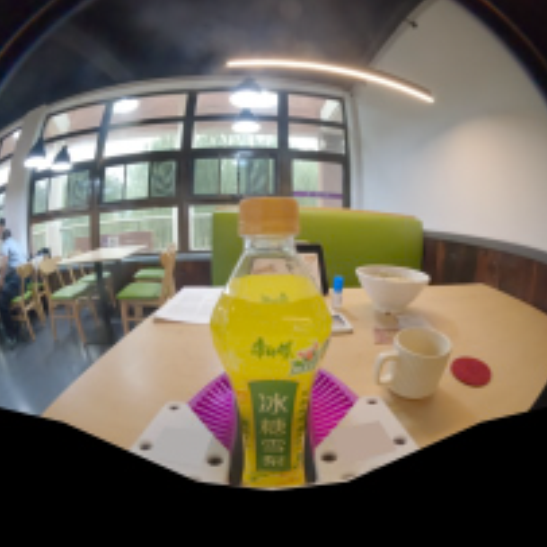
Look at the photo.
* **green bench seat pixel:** [335, 241]
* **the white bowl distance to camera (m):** 0.50
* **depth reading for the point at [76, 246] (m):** 2.45
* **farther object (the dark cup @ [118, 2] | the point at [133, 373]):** Not in the image.
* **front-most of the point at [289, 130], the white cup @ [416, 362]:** white cup @ [416, 362]
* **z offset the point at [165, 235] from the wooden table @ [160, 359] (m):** 2.58
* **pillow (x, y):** Not in view.
